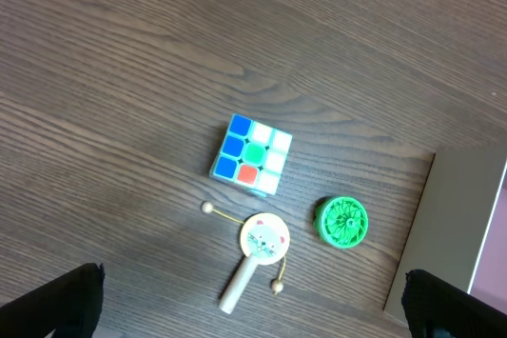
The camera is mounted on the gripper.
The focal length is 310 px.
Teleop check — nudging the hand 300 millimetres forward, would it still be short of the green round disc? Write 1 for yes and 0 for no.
0

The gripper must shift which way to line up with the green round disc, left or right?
right

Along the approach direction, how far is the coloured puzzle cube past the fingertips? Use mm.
171

